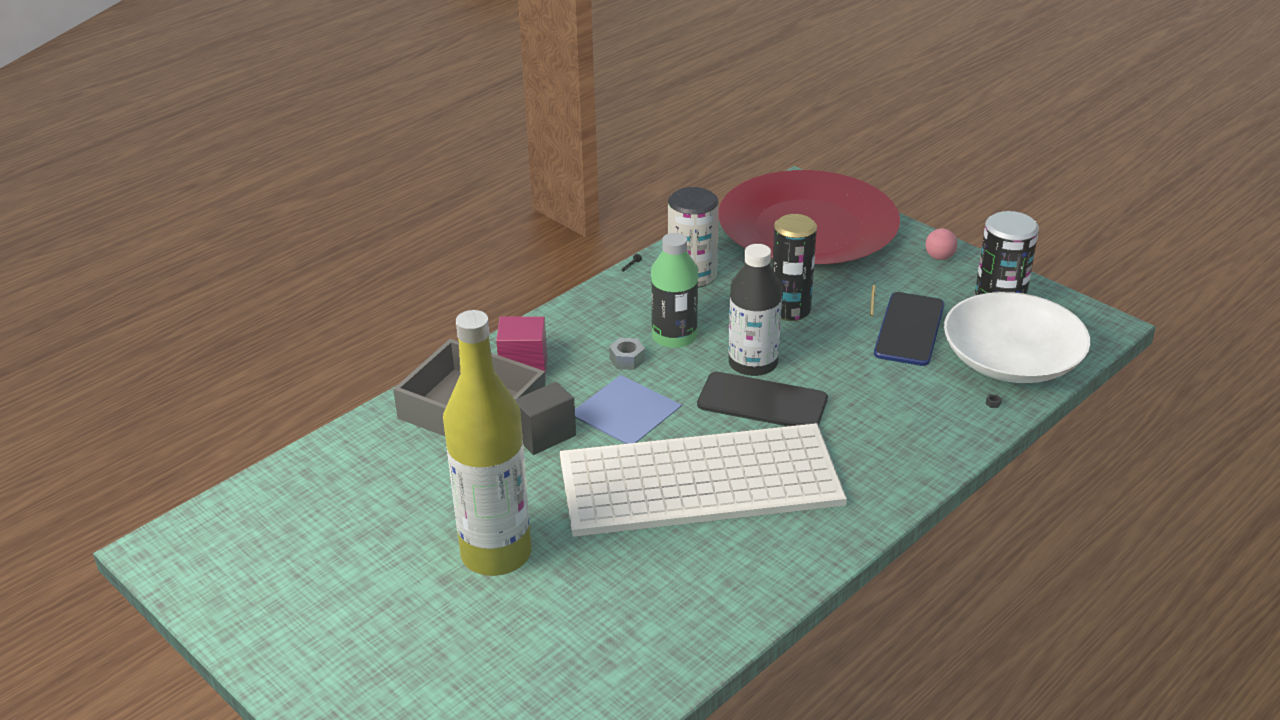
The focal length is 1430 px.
Operator: Need the camera-distance difference: point (855,599) minus the keyboard located at (699,479). Measure in m.
Robot: It's 0.88 meters deeper.
Operator: Which is closer: point (733,622), the can located at (1007,253)?
Robot: point (733,622)
Operator: Say which is nearer to the lens: point (499,465) or the block located at (523,340).
Robot: The nearer one is point (499,465).
Operator: Has point (288,673) got more than 2.5 meters of space between it and the camera?
Robot: No
Operator: Camera-to-point (943,694) range in m?
Robot: About 2.29 meters from the camera.
Operator: Can you see whether point (704,297) or point (229,419) is farther from the camera?
Robot: Point (229,419), I'd say.
